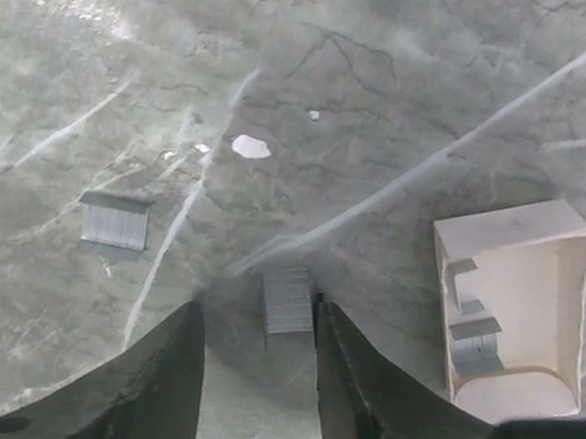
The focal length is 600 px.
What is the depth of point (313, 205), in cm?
13.6
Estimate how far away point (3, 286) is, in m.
0.148
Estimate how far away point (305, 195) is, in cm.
13.5
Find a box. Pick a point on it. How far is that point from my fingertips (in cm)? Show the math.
Where the fingertips would meet: pixel (258, 315), depth: about 14.9 cm
Box: pixel (513, 266), depth: about 14.0 cm
Ahead = object depth - fingertip depth = 14.0 - 14.9 = -0.9 cm
Right of the fingertips: about 6.0 cm
Down from the fingertips: about -1.3 cm
Distance = sqrt(ahead^2 + right^2 + down^2) = sqrt((-0.9)^2 + 6.0^2 + (-1.3)^2) = 6.2 cm
